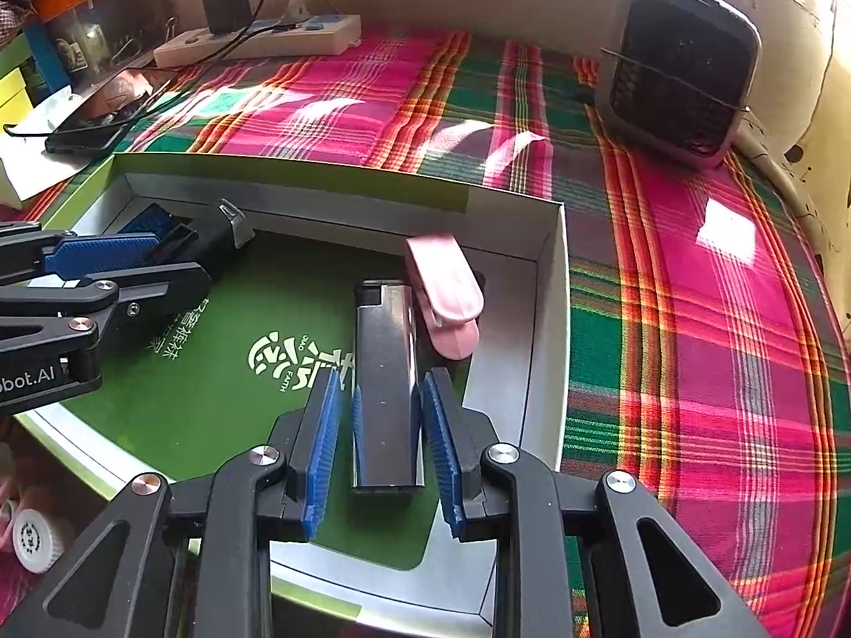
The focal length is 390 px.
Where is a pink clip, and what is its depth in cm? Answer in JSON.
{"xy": [449, 295], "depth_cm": 12.8}
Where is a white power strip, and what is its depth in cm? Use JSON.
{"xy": [325, 34], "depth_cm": 32.5}
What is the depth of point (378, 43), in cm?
35.8
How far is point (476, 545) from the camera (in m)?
0.100
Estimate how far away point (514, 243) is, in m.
0.161
